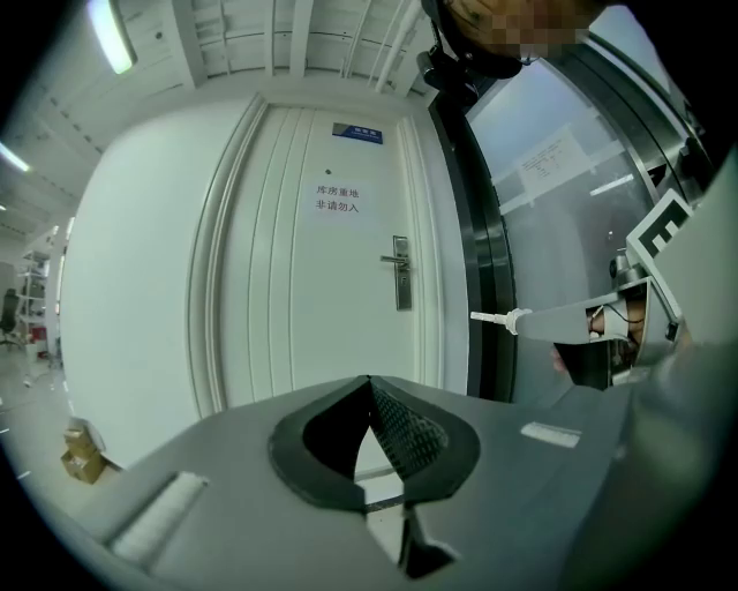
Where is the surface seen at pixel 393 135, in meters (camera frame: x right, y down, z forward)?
(0.157, -0.947, 0.826)

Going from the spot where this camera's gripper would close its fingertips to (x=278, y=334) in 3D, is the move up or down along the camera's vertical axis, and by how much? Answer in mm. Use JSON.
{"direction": "down", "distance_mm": 97}

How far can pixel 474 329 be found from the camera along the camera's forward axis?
0.754 meters

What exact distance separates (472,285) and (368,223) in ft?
1.890

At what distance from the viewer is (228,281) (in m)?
0.549

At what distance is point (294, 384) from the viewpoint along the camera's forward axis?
58.2cm

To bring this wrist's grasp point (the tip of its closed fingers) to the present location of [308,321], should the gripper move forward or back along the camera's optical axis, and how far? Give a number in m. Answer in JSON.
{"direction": "forward", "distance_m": 0.512}

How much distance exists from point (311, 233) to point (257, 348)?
48.4 cm

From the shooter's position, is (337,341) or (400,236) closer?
(337,341)

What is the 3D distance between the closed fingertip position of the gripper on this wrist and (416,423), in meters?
0.056

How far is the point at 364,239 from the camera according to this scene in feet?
2.350

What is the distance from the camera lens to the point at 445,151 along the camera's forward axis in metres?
0.860

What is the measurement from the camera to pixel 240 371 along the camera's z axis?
0.530 meters

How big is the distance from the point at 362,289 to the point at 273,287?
34.0 centimetres

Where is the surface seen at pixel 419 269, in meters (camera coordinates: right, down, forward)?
(0.226, -0.104, 0.741)

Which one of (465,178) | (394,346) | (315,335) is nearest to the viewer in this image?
(315,335)

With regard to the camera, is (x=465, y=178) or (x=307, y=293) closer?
(x=307, y=293)

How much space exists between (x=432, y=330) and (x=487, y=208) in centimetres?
71.0

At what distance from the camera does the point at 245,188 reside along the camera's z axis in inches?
23.04

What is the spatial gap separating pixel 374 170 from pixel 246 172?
0.606m

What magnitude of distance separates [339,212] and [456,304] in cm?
67.2

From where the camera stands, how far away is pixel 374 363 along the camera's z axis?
0.674 metres

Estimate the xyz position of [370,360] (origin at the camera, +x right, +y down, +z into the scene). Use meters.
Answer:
(0.012, 0.272, 0.671)

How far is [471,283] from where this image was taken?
781 mm

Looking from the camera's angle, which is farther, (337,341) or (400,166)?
(400,166)

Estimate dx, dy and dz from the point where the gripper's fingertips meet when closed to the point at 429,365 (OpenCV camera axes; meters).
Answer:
(0.261, 0.261, 0.591)

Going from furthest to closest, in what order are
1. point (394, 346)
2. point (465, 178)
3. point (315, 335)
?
point (465, 178)
point (394, 346)
point (315, 335)
